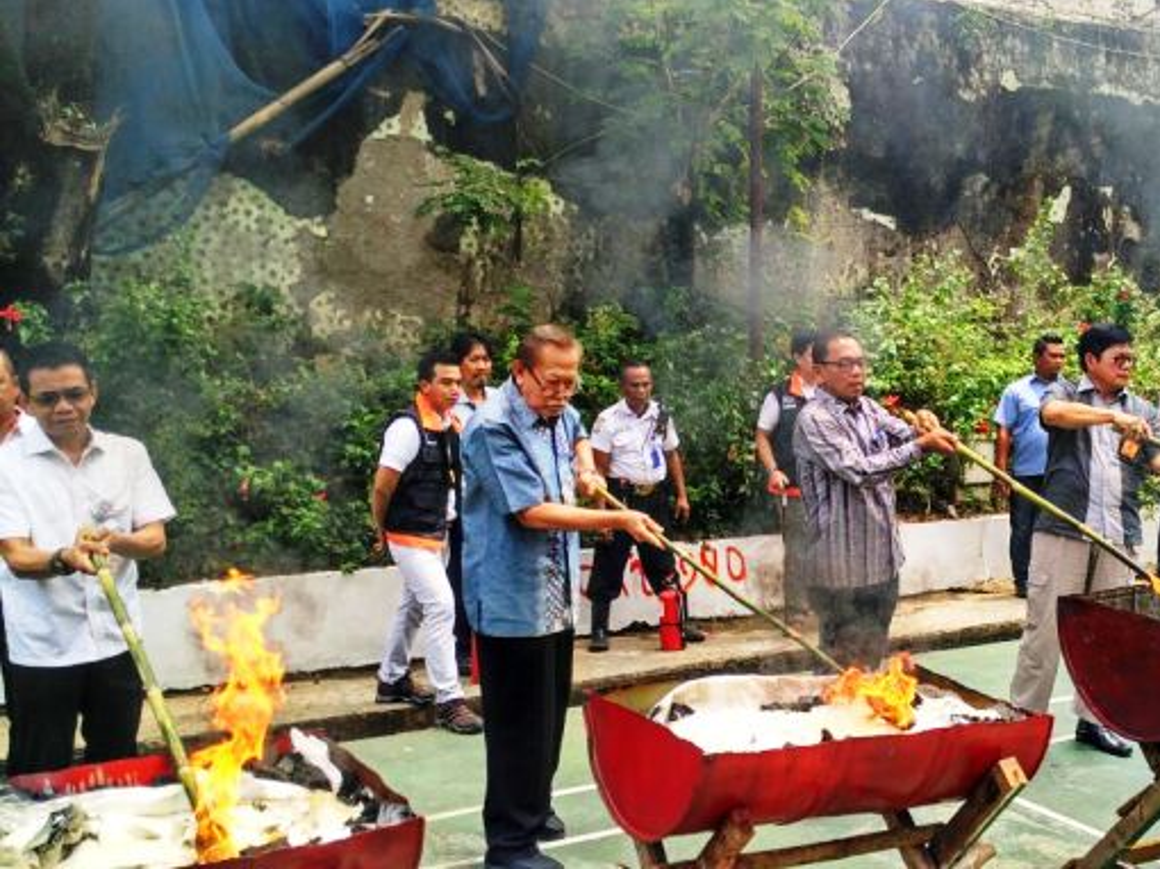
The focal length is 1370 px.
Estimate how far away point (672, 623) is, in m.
8.26
